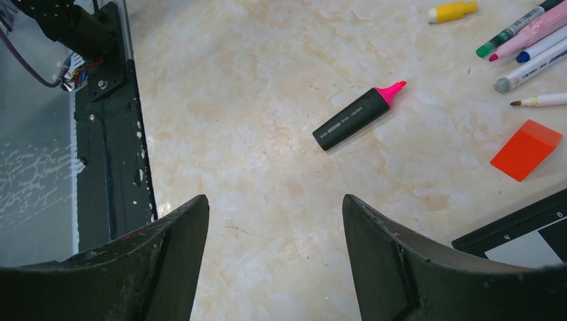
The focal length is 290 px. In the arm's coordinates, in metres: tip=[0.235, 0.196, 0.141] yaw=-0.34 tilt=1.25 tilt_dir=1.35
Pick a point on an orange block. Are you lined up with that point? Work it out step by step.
Orange block: at (534, 140)
Spot straight below the gripper: (326, 232)
Offset right in the picture ~ 0.162 m
Offset up in the picture ~ 0.054 m
Picture right, in the arm's axes = (cos(yaw), sin(yaw)) = (cos(-0.34), sin(-0.34)) = (0.943, -0.333)
Picture up, in the arm's axes = (-sin(yaw), cos(yaw)) = (0.333, 0.943)
Move = offset right * picture right + offset up * picture up = 0.162 * (0.943, -0.333) + 0.054 * (0.333, 0.943) = (0.171, -0.003) m
New position = tip + move = (0.235, 0.196) + (0.171, -0.003) = (0.406, 0.193) m
Distance to move = sqrt(0.171**2 + (-0.003)**2) = 0.171 m
Lined up (within 0.02 m)? 0.171 >= 0.02, so no
